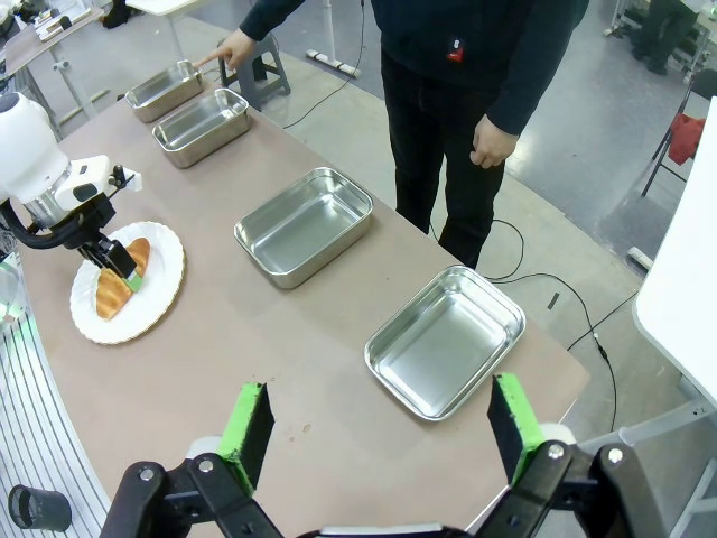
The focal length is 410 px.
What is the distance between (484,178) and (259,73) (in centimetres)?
188.6

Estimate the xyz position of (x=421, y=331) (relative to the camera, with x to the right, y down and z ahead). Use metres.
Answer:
(0.082, 0.071, 0.523)

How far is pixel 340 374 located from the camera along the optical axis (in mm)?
500

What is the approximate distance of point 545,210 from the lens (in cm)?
175.5

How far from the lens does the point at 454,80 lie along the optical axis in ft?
2.385

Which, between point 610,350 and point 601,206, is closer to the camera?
point 610,350

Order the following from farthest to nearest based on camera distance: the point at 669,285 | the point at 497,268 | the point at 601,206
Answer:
the point at 601,206, the point at 497,268, the point at 669,285

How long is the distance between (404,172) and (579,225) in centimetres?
100.2

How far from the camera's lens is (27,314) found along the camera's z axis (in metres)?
0.695

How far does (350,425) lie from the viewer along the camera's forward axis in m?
0.466

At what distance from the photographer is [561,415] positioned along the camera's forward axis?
1.478 feet

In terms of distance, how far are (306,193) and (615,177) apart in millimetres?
1973

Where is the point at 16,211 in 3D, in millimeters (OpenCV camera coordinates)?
(-822, -157, 710)

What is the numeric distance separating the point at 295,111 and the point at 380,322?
6.657ft

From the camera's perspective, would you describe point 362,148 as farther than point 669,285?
Yes

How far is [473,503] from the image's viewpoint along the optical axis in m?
0.407

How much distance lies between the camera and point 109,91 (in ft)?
8.223
